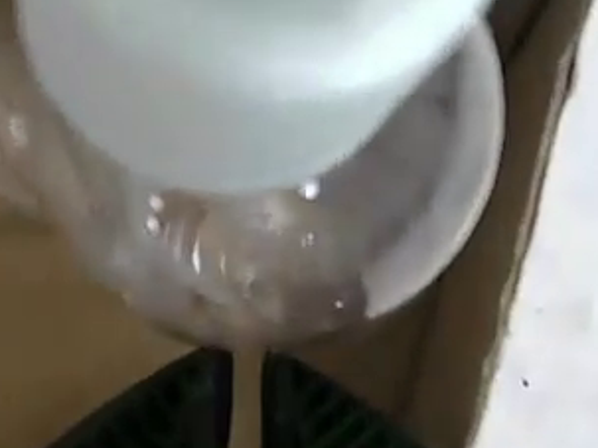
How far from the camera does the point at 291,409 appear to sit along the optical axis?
126 mm

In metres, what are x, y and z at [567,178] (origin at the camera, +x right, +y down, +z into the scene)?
(0.048, -0.008, 0.165)

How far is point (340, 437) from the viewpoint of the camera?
118mm

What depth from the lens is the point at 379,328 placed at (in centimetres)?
16.2

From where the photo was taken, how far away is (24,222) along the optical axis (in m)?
0.17

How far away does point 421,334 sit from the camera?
15.9cm

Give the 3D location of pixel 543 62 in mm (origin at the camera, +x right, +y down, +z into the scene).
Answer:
(32, -21, 120)

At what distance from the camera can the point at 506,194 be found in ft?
0.40

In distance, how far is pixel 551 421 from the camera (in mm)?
159

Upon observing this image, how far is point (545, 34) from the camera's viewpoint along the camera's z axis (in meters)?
0.12

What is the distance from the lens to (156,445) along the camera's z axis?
113 mm
